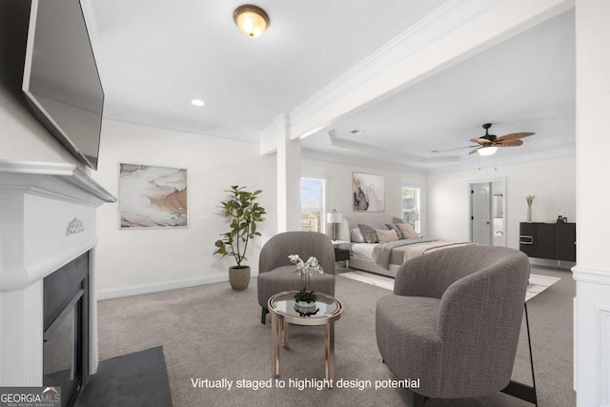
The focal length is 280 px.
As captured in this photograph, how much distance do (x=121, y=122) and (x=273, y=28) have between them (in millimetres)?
2833

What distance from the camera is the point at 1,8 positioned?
0.95m

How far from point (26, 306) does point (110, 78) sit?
2.96 metres

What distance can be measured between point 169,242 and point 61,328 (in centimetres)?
297

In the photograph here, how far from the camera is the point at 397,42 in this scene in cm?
232

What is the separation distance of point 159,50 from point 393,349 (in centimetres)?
295

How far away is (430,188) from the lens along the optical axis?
831cm

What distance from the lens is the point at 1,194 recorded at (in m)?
0.78

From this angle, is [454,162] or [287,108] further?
[454,162]

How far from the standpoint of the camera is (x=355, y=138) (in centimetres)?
553

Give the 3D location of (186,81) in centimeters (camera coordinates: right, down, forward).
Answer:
(-128, -132, 305)

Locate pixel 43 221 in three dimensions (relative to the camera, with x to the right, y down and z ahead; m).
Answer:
(-0.90, 0.06, 0.97)

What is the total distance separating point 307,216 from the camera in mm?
5953

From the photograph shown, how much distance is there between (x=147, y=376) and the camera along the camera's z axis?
5.60 feet

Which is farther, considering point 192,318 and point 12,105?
point 192,318

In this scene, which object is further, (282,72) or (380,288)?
(380,288)

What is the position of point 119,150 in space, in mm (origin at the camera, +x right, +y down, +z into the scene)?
(-2534, -730, 3850)

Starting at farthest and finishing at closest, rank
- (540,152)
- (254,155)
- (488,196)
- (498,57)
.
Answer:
(488,196) > (540,152) > (254,155) > (498,57)

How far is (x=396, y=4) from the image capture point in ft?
6.35

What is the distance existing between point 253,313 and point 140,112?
3.10 metres

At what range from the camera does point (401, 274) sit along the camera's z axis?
7.34 ft

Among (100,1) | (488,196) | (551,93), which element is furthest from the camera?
(488,196)

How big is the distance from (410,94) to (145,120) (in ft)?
11.8
